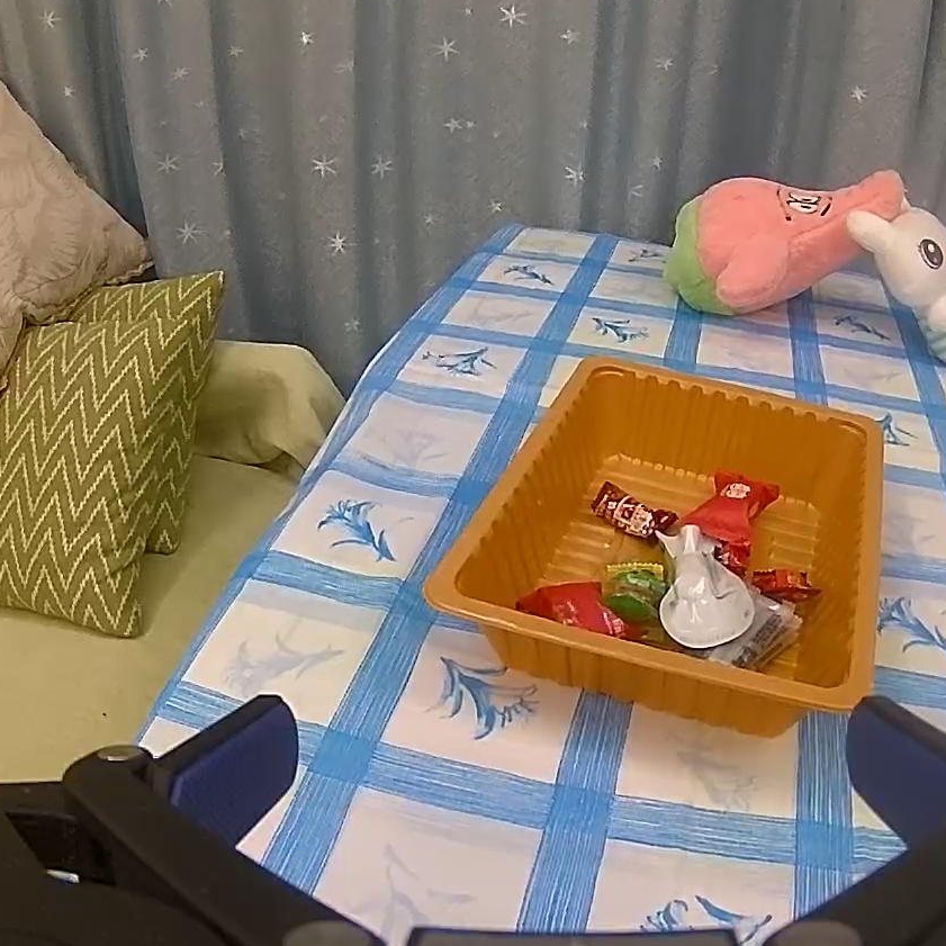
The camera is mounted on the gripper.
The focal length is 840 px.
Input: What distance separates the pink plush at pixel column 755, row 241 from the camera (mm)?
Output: It's about 747 mm away.
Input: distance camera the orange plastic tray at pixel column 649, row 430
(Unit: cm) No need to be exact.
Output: That's 59 cm.
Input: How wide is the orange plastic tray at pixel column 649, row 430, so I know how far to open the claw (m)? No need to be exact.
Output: About 0.21 m.
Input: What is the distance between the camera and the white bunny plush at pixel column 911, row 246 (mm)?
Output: That's 711 mm.
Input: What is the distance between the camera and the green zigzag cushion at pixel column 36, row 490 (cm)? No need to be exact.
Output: Its depth is about 84 cm.
